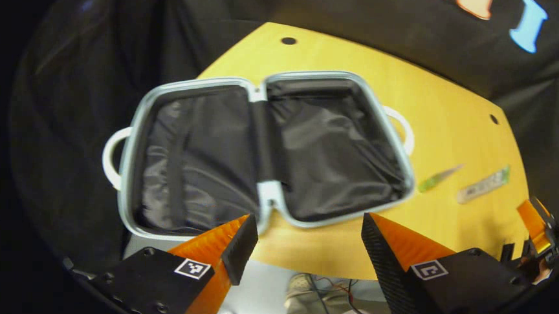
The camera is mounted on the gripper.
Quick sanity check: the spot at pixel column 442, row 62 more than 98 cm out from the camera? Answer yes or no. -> no
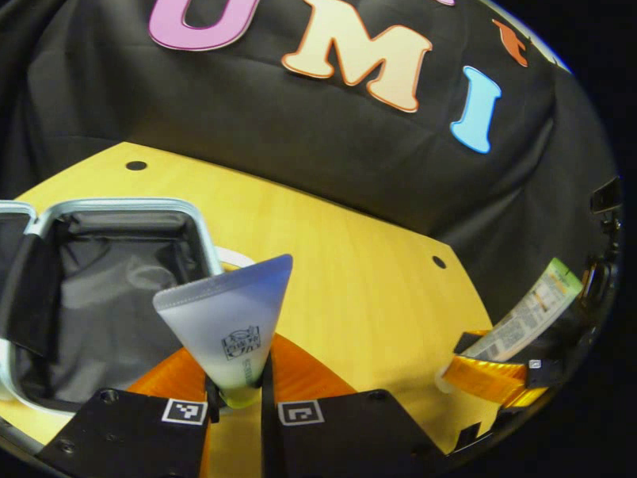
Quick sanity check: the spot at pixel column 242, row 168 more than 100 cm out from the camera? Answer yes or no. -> no
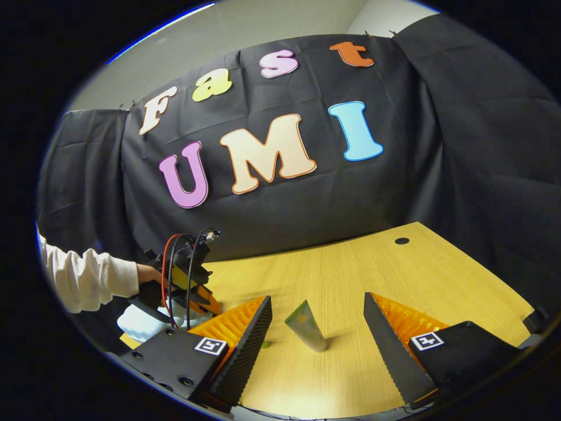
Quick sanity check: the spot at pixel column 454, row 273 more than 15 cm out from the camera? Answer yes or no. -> yes
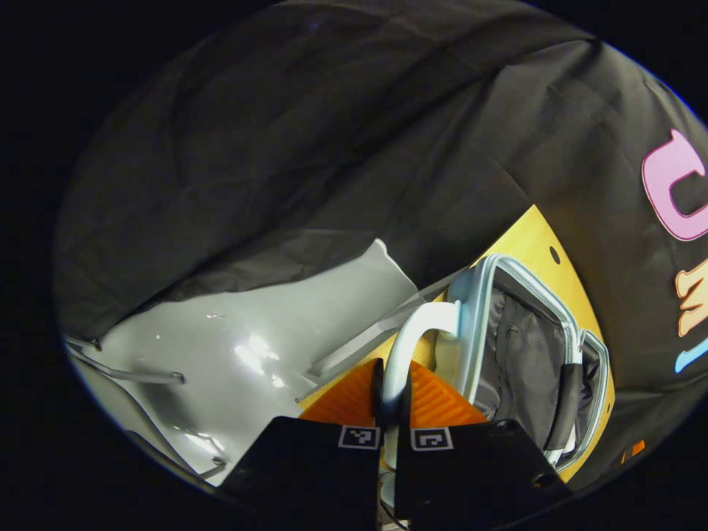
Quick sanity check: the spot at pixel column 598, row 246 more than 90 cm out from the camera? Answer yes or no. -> no
